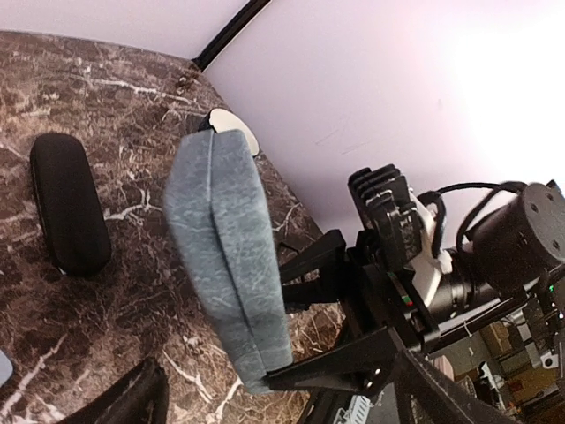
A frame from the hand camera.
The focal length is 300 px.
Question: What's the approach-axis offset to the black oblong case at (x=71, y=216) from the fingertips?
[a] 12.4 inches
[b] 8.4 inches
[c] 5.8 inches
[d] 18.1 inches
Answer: [c] 5.8 inches

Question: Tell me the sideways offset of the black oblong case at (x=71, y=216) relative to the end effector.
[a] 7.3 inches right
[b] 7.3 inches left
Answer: [b] 7.3 inches left

